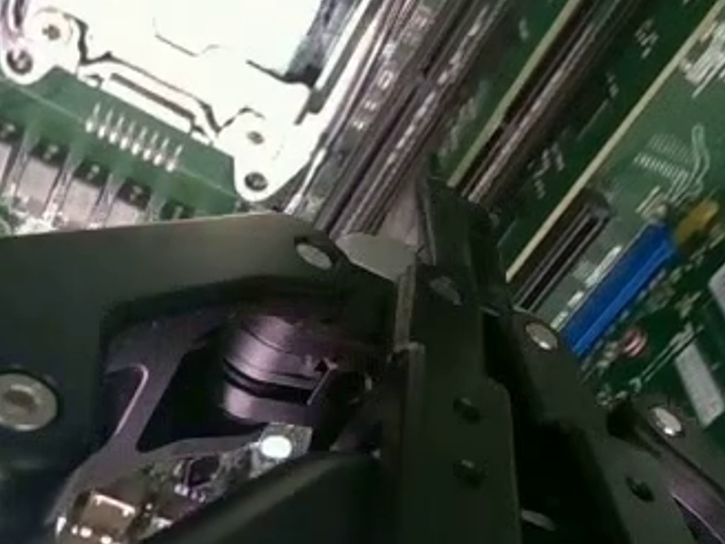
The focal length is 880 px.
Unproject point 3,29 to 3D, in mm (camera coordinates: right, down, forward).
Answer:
(-75, -51, 184)

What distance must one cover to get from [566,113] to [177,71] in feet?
0.27

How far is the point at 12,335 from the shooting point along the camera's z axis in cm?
7.8

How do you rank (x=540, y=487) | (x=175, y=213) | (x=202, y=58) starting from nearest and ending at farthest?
(x=540, y=487) → (x=202, y=58) → (x=175, y=213)

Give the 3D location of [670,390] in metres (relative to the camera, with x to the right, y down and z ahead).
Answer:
(0.061, 0.023, 0.171)

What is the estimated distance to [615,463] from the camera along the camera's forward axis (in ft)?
0.32

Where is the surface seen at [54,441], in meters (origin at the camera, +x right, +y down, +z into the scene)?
(-0.024, 0.013, 0.070)

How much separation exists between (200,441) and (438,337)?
0.104ft

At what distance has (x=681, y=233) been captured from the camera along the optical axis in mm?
193

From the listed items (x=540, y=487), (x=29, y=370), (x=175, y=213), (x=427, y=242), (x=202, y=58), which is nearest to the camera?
(x=29, y=370)

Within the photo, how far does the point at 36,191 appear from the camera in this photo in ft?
0.66

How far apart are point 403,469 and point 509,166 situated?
0.12 m

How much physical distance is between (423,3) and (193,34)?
0.153 feet

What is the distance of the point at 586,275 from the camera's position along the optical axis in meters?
0.21

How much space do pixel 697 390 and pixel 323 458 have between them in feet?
0.33

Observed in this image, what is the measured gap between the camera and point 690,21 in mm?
151

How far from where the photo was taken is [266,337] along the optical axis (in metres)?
0.11

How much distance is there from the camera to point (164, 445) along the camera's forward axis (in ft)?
0.33

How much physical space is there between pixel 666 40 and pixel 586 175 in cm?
2.8

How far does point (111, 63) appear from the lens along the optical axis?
0.18 m

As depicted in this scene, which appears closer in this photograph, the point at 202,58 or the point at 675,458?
the point at 675,458

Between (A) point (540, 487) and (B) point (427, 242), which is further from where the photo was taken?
(B) point (427, 242)

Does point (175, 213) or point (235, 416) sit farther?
point (175, 213)
